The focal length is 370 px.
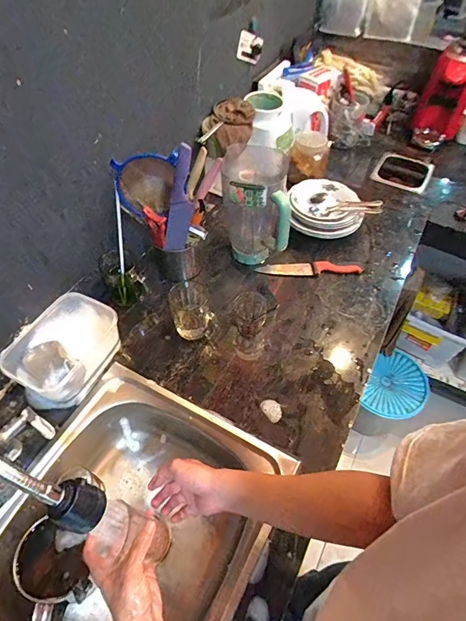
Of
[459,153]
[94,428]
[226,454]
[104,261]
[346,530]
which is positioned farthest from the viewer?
[459,153]

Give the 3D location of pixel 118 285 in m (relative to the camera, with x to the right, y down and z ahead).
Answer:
(-0.242, -0.053, 0.787)

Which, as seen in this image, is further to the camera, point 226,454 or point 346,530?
point 226,454

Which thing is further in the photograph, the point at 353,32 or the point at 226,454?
the point at 353,32

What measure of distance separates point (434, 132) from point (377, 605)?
133.8 centimetres

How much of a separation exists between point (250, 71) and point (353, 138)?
41.1 centimetres

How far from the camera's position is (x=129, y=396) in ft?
2.33

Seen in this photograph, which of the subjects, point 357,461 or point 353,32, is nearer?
point 353,32

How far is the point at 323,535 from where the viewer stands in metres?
0.46

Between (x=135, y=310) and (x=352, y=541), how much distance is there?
0.61m

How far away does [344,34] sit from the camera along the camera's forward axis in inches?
50.23

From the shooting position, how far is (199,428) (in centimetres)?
68.8

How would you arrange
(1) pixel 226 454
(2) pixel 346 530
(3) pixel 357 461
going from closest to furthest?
(2) pixel 346 530
(1) pixel 226 454
(3) pixel 357 461

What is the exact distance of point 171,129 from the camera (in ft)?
2.73

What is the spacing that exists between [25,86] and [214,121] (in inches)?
20.55

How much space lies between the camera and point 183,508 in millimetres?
587

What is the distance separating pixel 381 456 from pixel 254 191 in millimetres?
1213

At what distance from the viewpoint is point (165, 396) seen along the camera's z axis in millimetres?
707

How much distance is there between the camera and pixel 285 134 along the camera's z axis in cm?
104.5

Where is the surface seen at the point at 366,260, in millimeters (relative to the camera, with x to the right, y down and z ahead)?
(343, -129, 960)

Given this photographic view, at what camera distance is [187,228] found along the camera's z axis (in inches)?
30.18

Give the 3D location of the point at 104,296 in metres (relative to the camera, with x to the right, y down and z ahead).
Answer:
(-0.277, -0.030, 0.809)

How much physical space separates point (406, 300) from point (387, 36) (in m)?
0.85
